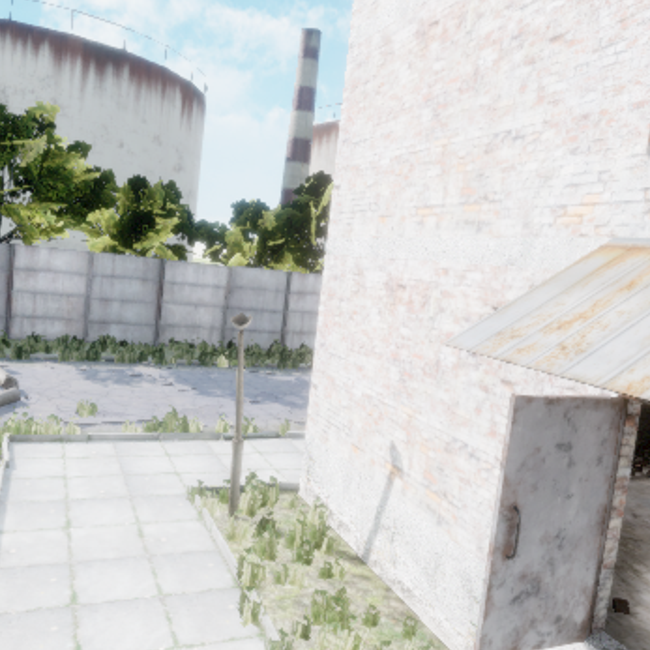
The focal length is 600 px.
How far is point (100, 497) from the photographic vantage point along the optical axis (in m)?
9.75

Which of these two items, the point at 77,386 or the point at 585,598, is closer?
the point at 585,598

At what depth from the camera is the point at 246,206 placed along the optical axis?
1212 inches

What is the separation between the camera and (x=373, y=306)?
9001mm

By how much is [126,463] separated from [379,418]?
5.53m

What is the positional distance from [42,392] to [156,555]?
9.35 meters

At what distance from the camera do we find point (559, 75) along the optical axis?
6.05 m

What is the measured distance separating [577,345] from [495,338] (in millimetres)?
652

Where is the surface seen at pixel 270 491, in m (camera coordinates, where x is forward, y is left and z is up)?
(10.23, 0.95, -2.84)

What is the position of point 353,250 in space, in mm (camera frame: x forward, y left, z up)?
(9693, -430, 1212)

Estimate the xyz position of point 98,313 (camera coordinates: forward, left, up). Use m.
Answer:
(24.12, 9.37, 0.47)

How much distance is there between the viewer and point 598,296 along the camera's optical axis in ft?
14.7

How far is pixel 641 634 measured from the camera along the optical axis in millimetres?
5667

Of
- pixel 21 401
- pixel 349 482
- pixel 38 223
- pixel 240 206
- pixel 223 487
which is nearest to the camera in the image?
pixel 349 482

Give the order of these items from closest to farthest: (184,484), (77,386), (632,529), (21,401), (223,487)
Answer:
(632,529) < (223,487) < (184,484) < (21,401) < (77,386)

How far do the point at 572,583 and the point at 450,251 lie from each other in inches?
150

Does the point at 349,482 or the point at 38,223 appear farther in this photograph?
the point at 38,223

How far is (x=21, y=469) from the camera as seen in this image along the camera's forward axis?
1046cm

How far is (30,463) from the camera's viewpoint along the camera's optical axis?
35.4 feet

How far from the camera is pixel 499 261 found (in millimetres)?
6659

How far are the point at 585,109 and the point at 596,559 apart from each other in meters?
4.04

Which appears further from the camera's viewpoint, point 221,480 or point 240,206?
point 240,206

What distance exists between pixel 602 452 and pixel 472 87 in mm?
4430
